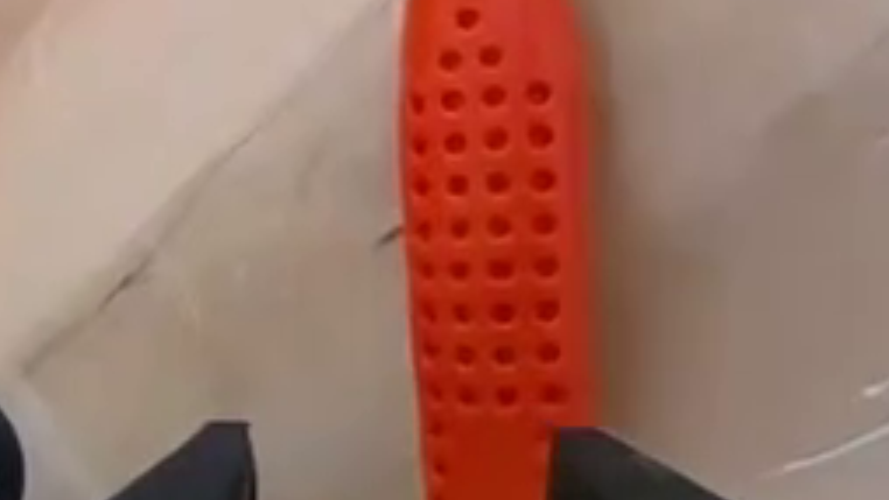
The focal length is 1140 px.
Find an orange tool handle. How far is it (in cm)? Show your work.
Location: (509, 309)
Endpoints: (400, 226), (589, 218)
Span in the image = sqrt((589 - 400)^2 + (226 - 218)^2) = 189 px
Actual span ≈ 2.2 cm
Depth = focal length * actual span / span in the image = 1140 * 2.2 / 189 = 13.3 cm
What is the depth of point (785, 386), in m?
0.132
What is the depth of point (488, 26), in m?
0.128
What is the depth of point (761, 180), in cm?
13.1
